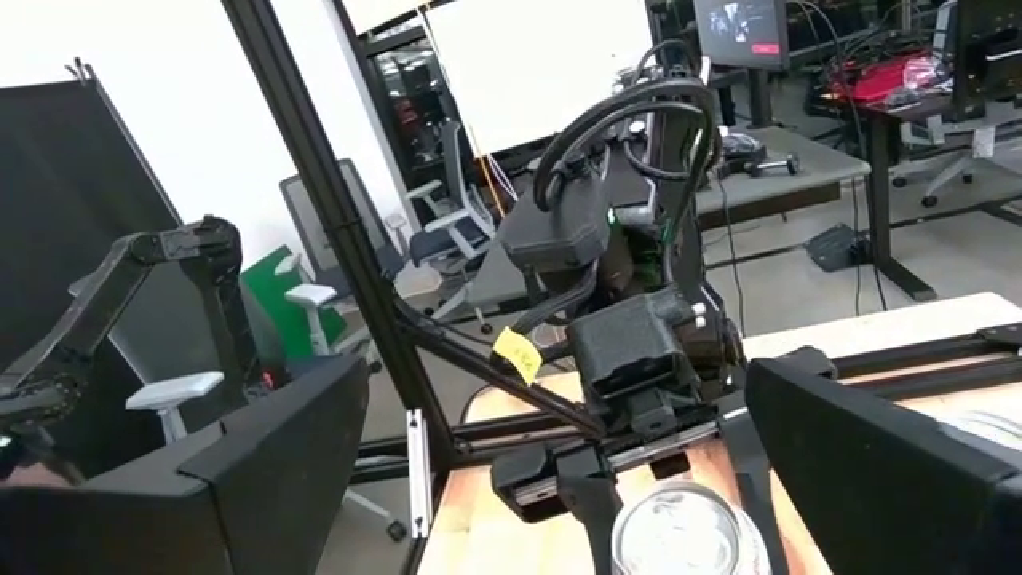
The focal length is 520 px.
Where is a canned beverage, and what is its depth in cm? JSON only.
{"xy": [687, 534], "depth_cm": 21.9}
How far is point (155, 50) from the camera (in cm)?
244.6
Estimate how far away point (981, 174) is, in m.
2.792
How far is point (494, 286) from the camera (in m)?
1.113
